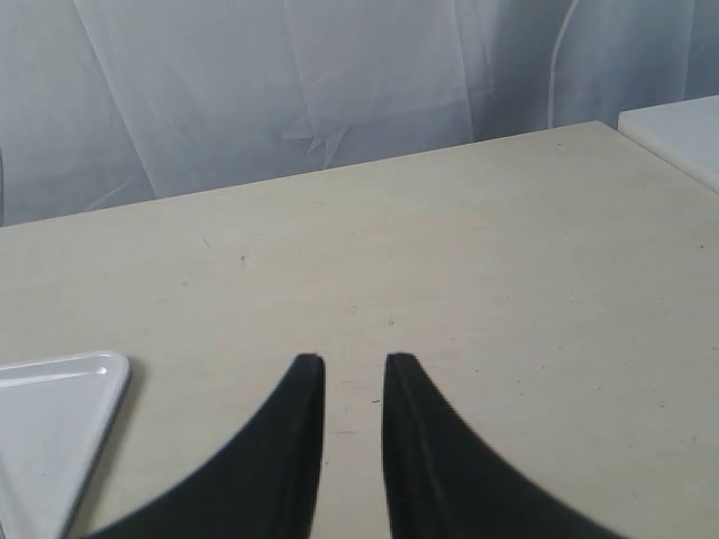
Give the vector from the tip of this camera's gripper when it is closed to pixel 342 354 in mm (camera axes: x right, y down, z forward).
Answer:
(-10, 47, 282)

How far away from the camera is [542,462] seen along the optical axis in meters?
0.306

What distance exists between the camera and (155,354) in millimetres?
433

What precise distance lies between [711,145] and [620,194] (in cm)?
11.9

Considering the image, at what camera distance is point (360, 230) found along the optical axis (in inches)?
21.77

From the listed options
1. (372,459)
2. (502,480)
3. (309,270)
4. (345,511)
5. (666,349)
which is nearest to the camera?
(502,480)

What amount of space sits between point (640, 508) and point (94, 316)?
43.4cm

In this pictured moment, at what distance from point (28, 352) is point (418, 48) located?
565 millimetres

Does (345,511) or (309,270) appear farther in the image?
(309,270)

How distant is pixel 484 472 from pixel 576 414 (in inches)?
11.26

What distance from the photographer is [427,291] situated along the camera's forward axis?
45.1cm

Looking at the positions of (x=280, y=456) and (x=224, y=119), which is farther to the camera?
(x=224, y=119)

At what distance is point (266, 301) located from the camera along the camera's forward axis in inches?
18.58

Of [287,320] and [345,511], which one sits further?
[287,320]

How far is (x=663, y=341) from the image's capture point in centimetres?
36.7

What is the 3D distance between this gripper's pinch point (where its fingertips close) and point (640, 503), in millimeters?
233

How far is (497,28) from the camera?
2.380ft

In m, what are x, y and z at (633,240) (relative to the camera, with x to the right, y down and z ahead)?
(0.232, -0.005, 0.470)

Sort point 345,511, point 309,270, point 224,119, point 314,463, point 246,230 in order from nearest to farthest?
point 314,463
point 345,511
point 309,270
point 246,230
point 224,119

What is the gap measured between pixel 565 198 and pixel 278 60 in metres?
0.413

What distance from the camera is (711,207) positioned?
495 millimetres

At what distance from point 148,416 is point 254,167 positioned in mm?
491

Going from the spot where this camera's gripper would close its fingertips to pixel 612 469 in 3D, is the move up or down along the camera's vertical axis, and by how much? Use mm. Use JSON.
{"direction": "down", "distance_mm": 87}

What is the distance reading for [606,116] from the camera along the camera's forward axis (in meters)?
0.797

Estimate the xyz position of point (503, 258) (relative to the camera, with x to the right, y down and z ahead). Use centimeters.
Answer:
(12.6, 1.1, 47.5)

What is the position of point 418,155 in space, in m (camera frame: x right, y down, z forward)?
(0.077, -0.113, 0.691)

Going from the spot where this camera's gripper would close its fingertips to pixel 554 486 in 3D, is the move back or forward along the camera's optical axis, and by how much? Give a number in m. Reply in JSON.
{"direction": "forward", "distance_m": 0.172}
